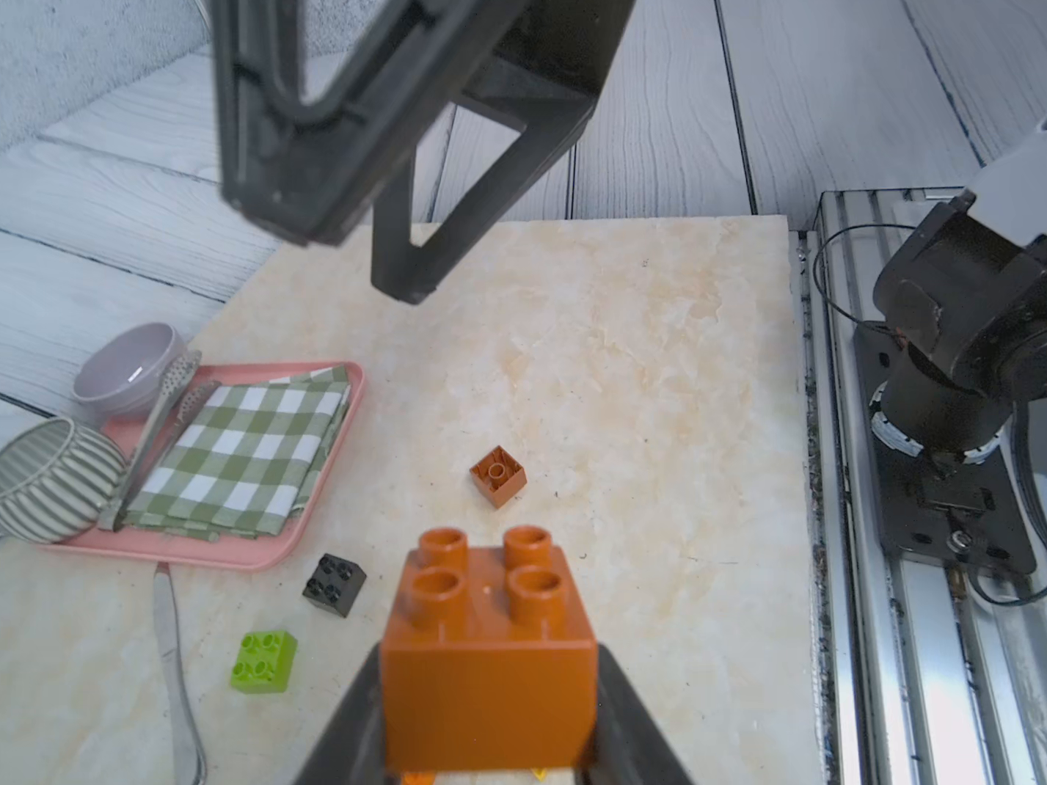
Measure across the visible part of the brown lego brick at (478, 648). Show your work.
Actual size ≈ 2.9 cm
Edge pixels: (380, 652), (596, 644)
Apparent size = √((596 − 380)² + (652 − 644)²) = 216 px
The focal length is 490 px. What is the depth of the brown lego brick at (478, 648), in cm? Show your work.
Distance = focal length × actual size / apparent size = 490 × 2.9 / 216 = 6.6 cm
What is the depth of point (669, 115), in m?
0.547
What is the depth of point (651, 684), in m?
0.282
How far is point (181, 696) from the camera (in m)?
0.329
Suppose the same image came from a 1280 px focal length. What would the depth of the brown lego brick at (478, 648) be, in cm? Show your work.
Distance = focal length × actual size / apparent size = 1280 × 2.9 / 216 = 17.2 cm
